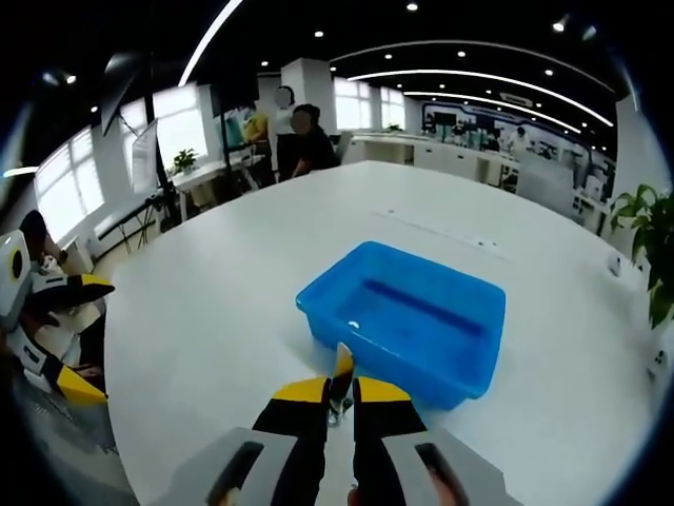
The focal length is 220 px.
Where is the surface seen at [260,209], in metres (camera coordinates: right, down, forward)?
(-0.201, -0.151, 0.527)

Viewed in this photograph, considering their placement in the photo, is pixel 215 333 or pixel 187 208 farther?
pixel 187 208

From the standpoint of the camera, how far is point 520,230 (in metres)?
0.39

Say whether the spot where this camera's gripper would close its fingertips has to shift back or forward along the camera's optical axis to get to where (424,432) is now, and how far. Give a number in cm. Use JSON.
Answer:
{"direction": "back", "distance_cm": 7.2}

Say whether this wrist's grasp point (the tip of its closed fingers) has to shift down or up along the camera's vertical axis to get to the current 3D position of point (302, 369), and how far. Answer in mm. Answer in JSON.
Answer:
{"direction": "down", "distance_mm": 29}

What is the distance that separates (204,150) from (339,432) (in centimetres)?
438.4

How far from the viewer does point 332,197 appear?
54.9 cm

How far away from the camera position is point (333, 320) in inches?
6.52

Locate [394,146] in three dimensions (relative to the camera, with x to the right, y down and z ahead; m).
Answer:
(0.856, -1.933, 3.052)

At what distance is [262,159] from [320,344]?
239.4cm

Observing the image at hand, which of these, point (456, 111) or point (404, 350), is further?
point (456, 111)

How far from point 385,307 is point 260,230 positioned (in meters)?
0.31

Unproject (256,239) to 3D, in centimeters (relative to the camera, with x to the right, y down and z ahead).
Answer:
(-15.5, -5.4, 39.3)

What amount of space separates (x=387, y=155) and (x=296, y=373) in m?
3.50

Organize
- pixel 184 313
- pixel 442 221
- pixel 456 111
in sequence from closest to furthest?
1. pixel 184 313
2. pixel 442 221
3. pixel 456 111

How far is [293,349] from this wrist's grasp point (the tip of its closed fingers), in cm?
9.4

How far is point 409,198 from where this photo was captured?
52.6 cm

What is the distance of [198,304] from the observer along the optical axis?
0.26 meters

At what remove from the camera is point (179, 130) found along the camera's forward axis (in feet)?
8.27

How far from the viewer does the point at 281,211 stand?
499mm

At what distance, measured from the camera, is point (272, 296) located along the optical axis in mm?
267

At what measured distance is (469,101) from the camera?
342.1cm

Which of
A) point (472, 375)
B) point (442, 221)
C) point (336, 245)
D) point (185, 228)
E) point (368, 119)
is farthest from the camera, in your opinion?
point (368, 119)

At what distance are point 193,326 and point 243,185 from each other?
2237 millimetres

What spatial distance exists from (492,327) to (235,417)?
0.821ft

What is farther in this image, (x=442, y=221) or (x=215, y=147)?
(x=215, y=147)

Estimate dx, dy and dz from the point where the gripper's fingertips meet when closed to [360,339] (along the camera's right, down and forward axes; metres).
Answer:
(0.011, -0.010, 0.031)
